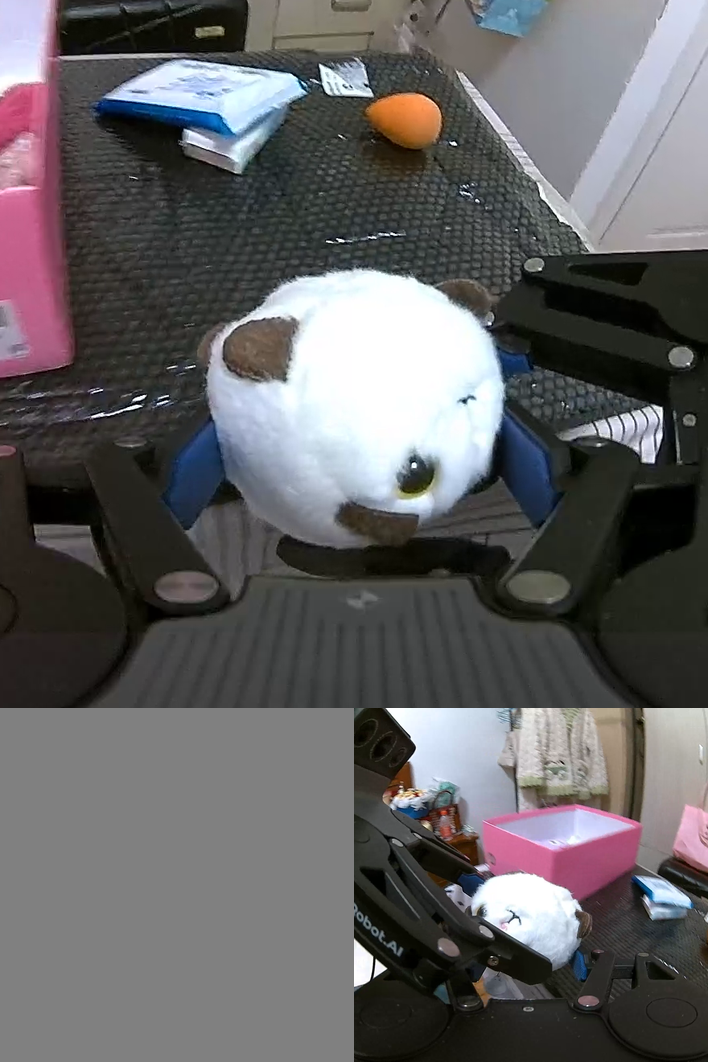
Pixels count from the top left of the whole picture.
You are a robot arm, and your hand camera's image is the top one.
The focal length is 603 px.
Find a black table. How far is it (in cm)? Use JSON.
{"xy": [223, 243], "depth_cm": 33.6}
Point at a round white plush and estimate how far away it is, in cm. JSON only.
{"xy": [351, 405], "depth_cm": 11.5}
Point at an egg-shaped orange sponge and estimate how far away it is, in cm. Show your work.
Location: (405, 119)
Opposite edges: (368, 121), (444, 121)
Size in the image = 444 - 368 = 76 px
Actual size ≈ 5.5 cm
Distance from the camera = focal length × actual size / size in the image = 603 × 5.5 / 76 = 43.6 cm
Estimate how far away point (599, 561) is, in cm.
6.5
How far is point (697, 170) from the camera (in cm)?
105.7
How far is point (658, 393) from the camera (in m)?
0.15
